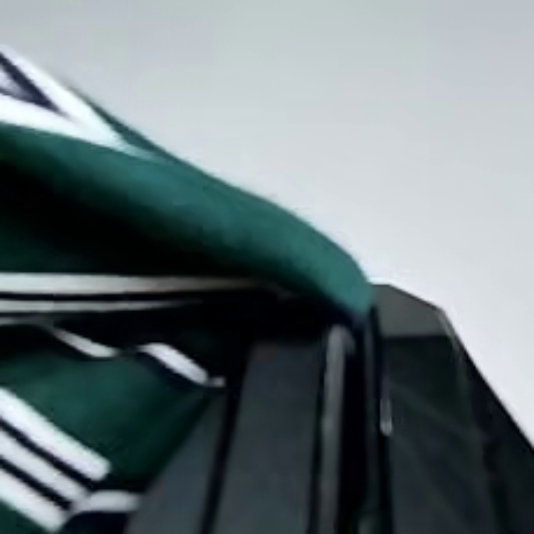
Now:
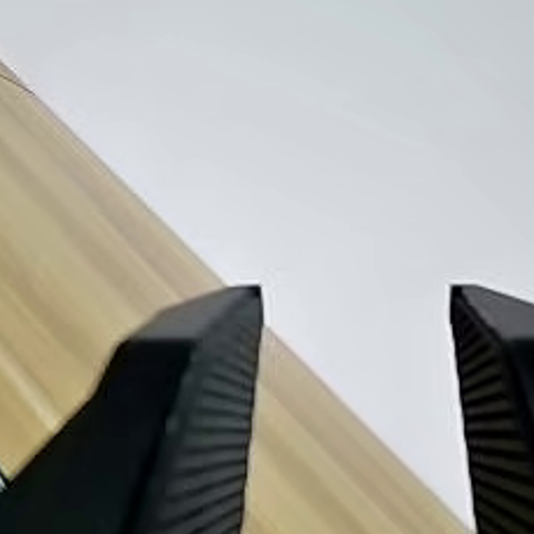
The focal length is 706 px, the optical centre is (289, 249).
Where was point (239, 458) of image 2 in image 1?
on the gripper
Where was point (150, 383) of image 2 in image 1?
on the gripper
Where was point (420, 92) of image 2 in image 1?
hidden
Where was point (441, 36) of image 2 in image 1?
hidden
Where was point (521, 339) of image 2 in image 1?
on the gripper
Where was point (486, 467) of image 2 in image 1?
on the gripper
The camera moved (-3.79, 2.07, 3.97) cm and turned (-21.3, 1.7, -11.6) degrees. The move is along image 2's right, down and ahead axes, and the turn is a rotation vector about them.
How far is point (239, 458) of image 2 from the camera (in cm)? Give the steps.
Same point in image 1: it moves with the camera, so can't triangulate
Estimated depth ≈ 8.3 cm
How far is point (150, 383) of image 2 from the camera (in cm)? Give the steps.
Same point in image 1: it moves with the camera, so can't triangulate
Estimated depth ≈ 6.8 cm
